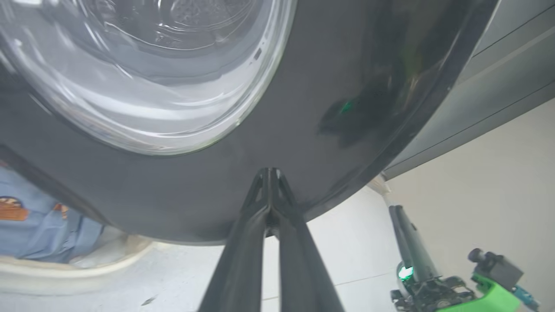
[request] How far is the spot at (47, 224) located from the spot at (45, 253) in m? Roughly is fine. Reply in plain English.
[reply] roughly 0.04 m
[request] Less than 0.2 m from the camera: is that where the spot at (45, 253) is? (Y/N)
[reply] N
[request] From this vantage point, how far off is the spot at (47, 224) in m? Roughly is fine. Reply in plain English.
[reply] It's 0.27 m away.
[request] What's the straight distance from the spot at (116, 264) over to the spot at (43, 258) in m? Roughly is fine. Reply in plain English.
[reply] About 0.09 m, straight-line.
[request] What's the depth of the spot at (55, 251) in this frame in m? Roughly is fine. Reply in plain English.
[reply] It's roughly 0.28 m from the lens.
